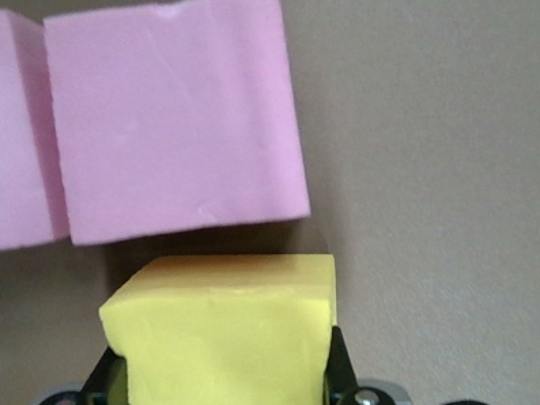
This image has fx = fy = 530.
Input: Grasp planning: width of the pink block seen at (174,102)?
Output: Approximately 6.0cm.
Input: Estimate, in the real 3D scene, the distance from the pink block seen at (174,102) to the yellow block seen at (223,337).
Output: 5.9cm
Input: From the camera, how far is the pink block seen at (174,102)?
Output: 13.3cm.
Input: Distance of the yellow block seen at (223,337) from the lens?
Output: 12.9cm, roughly.
